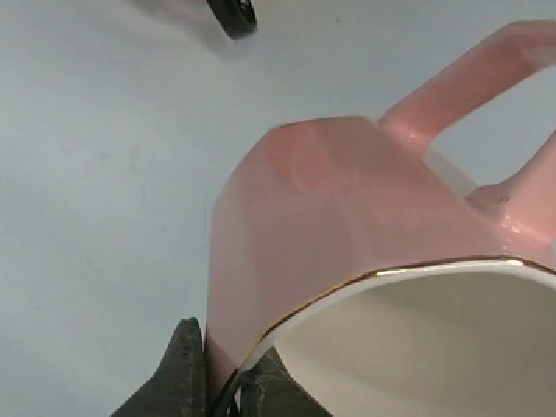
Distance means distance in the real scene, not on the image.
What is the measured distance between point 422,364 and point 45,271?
13.82 inches

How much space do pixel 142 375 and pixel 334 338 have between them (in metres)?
0.30

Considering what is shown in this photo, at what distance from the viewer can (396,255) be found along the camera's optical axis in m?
0.11

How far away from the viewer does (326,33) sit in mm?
381

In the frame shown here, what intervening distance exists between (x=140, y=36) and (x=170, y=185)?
10.0 cm

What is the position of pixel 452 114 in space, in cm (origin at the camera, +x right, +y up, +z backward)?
(4.7, 2.5, -16.9)

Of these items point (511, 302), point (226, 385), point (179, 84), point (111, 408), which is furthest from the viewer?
point (111, 408)

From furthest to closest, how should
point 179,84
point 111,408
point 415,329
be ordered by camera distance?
point 111,408 → point 179,84 → point 415,329

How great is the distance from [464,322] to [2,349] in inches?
16.20

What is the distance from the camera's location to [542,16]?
1.165 feet

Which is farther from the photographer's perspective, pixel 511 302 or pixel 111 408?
pixel 111 408

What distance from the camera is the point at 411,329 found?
16.1 centimetres

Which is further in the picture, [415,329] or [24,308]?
[24,308]

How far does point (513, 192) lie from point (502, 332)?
0.123 ft

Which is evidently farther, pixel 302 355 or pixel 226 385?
pixel 302 355

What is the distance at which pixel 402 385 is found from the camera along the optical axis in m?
0.16

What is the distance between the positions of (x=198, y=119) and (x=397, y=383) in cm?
27.7

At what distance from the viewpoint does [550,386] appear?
0.13 metres

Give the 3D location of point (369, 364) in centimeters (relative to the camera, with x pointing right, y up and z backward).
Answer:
(2.5, -4.3, -16.5)

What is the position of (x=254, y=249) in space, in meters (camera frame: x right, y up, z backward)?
(-0.005, -0.009, -0.131)

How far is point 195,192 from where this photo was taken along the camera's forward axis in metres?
0.41

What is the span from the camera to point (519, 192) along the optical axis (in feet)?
0.40

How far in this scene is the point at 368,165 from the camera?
14.6 cm
